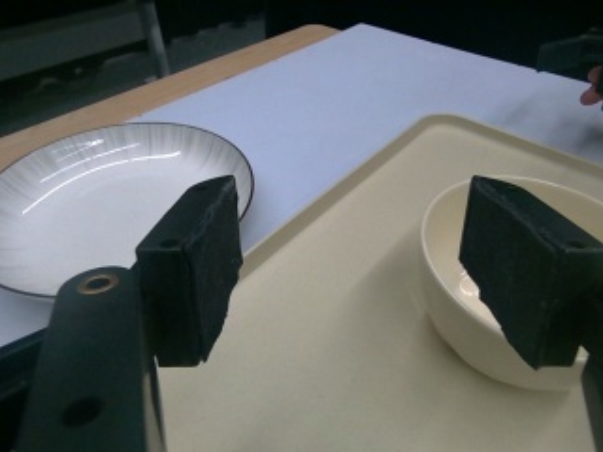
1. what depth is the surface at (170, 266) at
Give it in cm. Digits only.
7.2
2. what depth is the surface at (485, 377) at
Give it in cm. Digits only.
21.1
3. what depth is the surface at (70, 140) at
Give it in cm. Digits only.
32.8
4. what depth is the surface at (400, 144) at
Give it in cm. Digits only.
36.7
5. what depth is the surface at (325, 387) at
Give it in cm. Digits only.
21.0
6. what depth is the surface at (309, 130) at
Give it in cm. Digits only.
39.9
